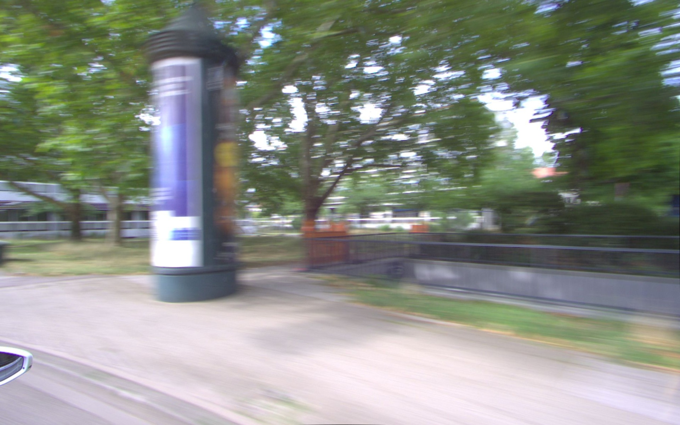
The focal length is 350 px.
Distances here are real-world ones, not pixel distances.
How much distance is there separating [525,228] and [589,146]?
208 inches

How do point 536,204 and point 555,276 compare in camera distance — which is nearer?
point 555,276

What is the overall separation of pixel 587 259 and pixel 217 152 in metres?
9.73

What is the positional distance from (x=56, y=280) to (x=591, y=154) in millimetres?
17066

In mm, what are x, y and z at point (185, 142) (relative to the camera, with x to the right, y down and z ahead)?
(-2611, -1244, 5862)

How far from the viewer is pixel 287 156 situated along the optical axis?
28.0 metres

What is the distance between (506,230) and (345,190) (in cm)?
3073

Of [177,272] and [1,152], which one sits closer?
[177,272]

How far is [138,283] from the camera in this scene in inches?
304

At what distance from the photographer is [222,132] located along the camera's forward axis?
6.18 m

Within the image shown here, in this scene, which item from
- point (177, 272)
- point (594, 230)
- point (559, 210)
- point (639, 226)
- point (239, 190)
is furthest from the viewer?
point (559, 210)

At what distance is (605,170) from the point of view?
514 inches

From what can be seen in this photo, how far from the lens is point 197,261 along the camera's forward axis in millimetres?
5825

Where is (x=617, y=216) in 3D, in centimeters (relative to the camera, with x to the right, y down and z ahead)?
(714, -6, 895)

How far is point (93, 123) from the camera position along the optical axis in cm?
774

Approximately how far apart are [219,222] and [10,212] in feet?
146

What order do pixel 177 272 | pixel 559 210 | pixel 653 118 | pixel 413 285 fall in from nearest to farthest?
pixel 177 272
pixel 653 118
pixel 559 210
pixel 413 285

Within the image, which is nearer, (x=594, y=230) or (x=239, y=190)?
(x=239, y=190)

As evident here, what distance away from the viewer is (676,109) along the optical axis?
6.95 meters

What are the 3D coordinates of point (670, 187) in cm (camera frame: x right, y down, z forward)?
(2082, -191, 2191)

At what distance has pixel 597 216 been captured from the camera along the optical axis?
9.30m

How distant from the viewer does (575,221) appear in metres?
11.0

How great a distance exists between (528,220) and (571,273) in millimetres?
2218
